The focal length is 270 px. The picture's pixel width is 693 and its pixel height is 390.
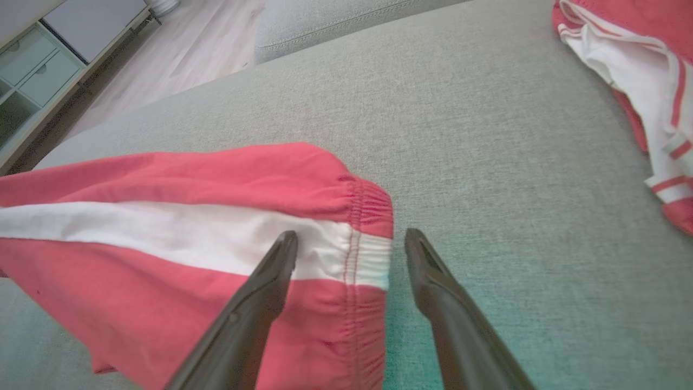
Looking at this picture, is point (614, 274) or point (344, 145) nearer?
point (614, 274)

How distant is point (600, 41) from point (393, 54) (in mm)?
151

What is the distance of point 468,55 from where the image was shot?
0.212 metres

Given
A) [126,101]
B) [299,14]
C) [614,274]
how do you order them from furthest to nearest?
[126,101], [299,14], [614,274]

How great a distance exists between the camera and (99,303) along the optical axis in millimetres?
128

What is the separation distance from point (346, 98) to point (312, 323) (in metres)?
0.187

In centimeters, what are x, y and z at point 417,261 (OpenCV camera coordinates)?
(2.4, 1.5, 9.1)

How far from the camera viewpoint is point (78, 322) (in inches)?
5.44

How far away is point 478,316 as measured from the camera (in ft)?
0.227

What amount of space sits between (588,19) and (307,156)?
21.7 centimetres

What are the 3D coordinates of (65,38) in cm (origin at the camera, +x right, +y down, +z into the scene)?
(-179.5, -113.6, 156.9)

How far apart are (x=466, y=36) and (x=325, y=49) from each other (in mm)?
150

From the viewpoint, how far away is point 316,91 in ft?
0.803

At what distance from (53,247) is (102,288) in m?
0.051

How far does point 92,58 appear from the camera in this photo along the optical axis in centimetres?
173.2

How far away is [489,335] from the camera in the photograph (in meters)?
0.064

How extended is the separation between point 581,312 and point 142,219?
0.212 meters

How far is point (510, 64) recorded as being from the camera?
7.59 inches

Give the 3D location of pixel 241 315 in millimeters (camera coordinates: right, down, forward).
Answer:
(-28, 26, 70)

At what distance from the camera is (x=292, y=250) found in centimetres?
9.9

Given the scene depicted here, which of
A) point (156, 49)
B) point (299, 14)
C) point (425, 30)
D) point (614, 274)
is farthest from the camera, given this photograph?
point (156, 49)

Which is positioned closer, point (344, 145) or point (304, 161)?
point (304, 161)

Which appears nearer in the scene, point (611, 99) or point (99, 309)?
point (99, 309)
